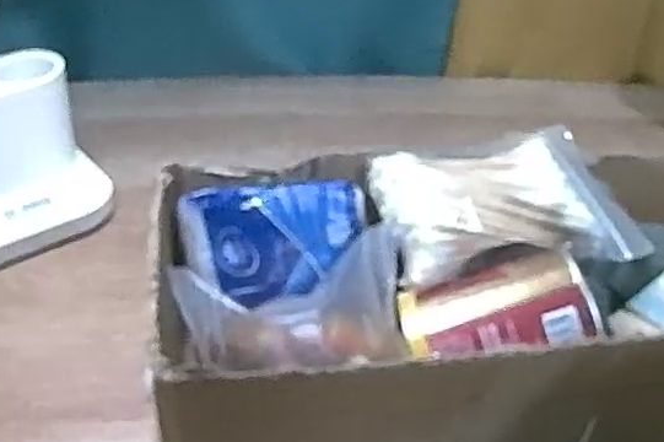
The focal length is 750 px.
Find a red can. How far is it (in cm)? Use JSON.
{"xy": [534, 297], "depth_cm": 24.1}
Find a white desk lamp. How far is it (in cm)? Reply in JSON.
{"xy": [9, 187], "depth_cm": 34.5}
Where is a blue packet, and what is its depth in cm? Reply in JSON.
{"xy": [262, 242], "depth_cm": 28.4}
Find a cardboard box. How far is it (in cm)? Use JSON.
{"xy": [241, 436], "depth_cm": 21.7}
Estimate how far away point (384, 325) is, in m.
0.254
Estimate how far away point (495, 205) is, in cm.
26.7
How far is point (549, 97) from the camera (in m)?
0.564
